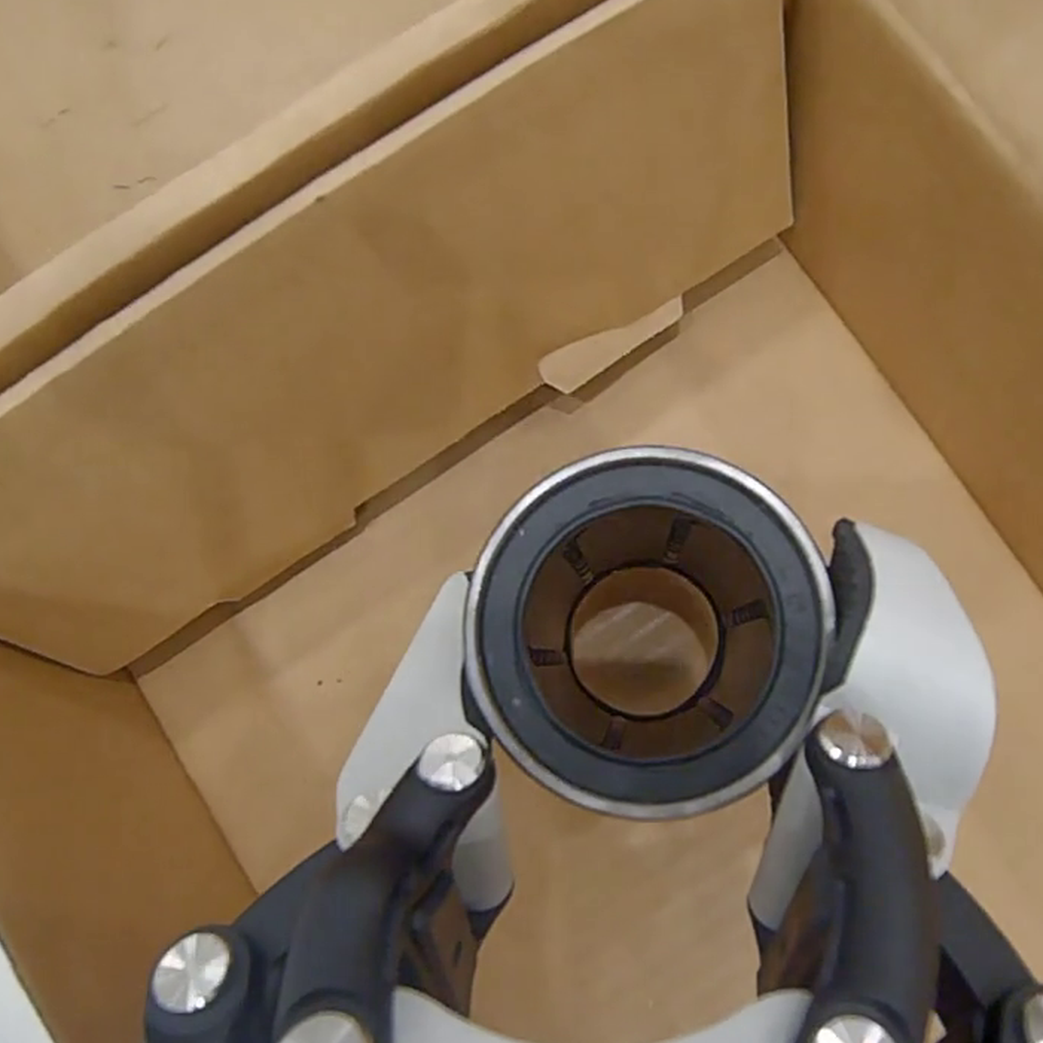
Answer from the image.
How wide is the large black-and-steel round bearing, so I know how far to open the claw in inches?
2.0
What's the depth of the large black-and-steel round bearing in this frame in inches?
4.2
